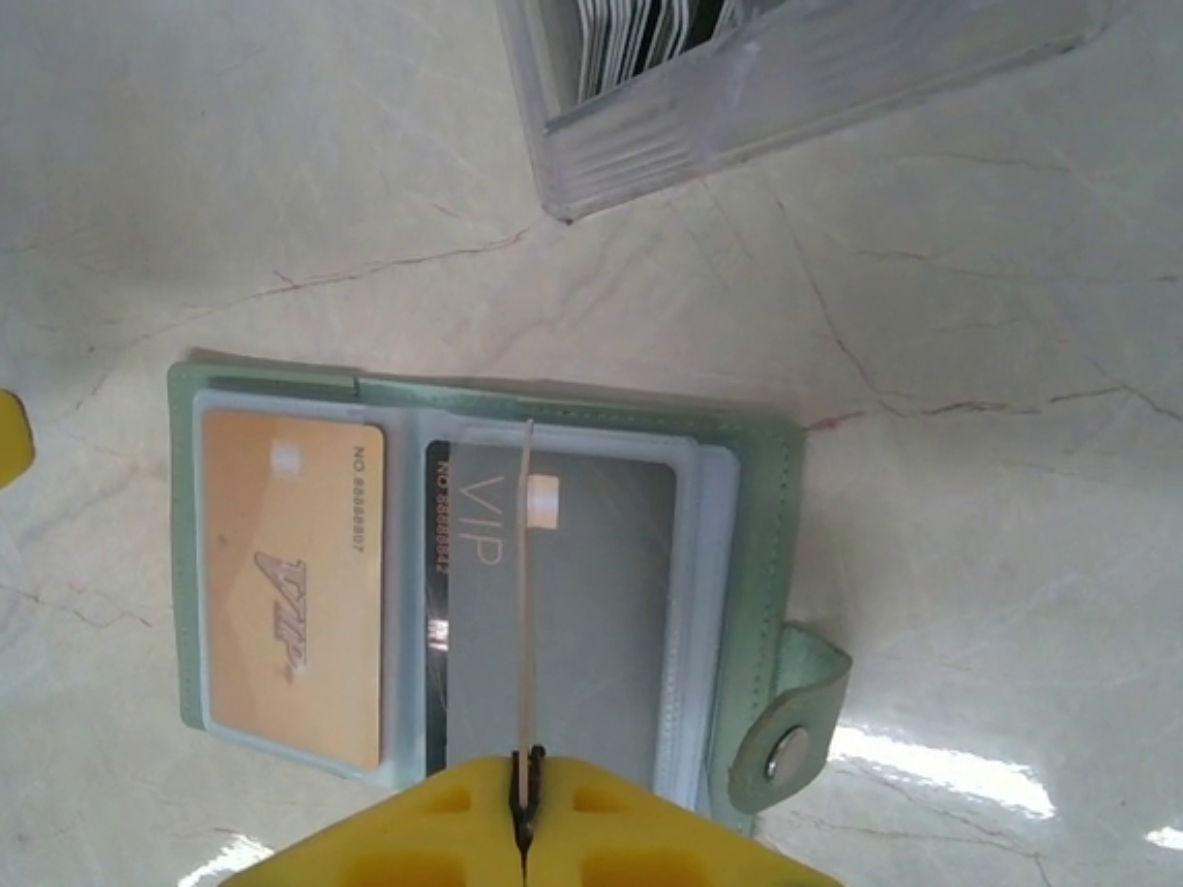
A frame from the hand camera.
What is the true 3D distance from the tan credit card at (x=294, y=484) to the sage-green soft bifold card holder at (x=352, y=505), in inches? Roughly 0.7 in
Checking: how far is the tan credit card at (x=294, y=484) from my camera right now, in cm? Roughly 19.6 cm
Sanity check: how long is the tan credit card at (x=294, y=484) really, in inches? Roughly 3.4 in
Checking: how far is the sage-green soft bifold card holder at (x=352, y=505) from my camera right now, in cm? Roughly 19.0 cm
